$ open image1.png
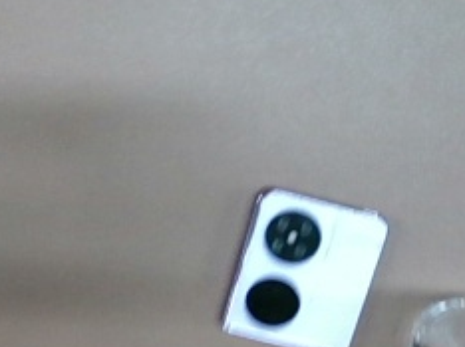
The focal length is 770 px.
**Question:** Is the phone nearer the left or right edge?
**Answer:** Right.

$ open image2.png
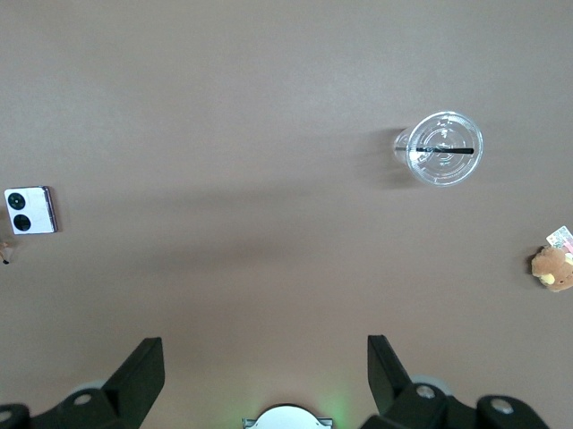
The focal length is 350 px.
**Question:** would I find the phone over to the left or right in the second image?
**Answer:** Left.

